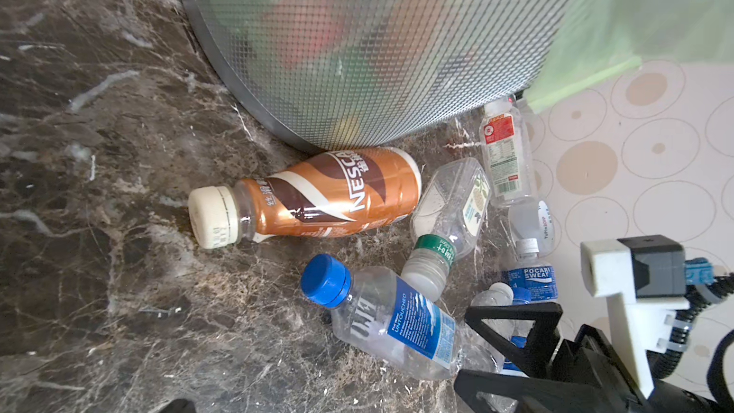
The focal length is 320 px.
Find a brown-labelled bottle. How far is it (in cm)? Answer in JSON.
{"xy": [323, 193], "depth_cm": 20.0}
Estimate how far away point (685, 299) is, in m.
0.185
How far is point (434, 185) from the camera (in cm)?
35.8
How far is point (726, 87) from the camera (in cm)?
53.2
